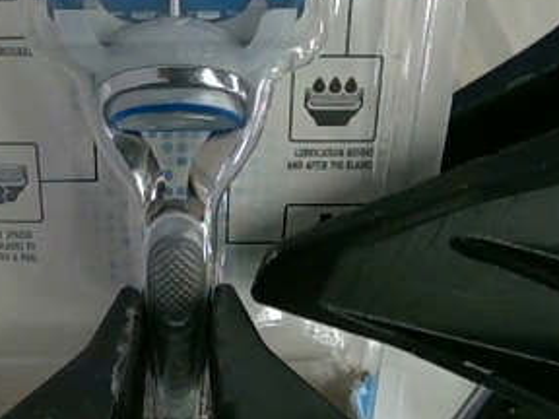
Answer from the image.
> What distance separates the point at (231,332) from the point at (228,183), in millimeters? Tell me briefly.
approx 29 mm
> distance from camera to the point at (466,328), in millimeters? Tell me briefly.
147 mm, roughly.
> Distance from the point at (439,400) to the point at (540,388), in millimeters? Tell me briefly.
Roughly 377 mm.
